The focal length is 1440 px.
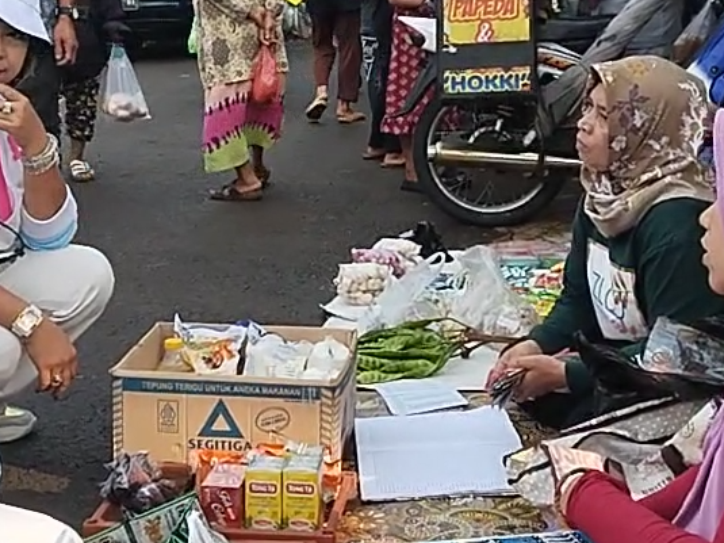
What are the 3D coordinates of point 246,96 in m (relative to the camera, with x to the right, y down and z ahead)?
(-0.59, -0.90, 7.40)

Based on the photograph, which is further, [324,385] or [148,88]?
[148,88]

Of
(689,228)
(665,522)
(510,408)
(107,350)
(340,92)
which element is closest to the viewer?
(665,522)

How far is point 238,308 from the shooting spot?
548cm

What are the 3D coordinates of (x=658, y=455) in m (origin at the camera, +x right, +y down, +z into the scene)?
(0.63, 0.39, 3.11)

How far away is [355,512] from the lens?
3494mm

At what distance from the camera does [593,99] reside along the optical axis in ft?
11.8

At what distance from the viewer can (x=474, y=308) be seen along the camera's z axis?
493 cm

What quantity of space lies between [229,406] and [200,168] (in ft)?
17.2

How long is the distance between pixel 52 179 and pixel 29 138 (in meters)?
0.18

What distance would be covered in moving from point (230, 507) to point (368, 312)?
6.39ft

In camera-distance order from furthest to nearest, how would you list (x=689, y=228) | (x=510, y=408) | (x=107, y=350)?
(x=107, y=350) > (x=510, y=408) > (x=689, y=228)

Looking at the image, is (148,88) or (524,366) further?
(148,88)

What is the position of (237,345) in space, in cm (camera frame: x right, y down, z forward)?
(-33, 20, 381)

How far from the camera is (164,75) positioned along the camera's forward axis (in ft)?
45.9

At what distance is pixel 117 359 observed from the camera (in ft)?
15.9

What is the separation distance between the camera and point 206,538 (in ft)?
8.07

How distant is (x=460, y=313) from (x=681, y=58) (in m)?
2.10

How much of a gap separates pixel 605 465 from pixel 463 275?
2493mm

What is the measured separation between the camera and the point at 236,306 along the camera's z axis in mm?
5497

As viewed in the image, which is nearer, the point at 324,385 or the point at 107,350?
the point at 324,385

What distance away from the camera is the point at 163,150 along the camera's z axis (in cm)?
928

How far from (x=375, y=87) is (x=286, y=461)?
558cm
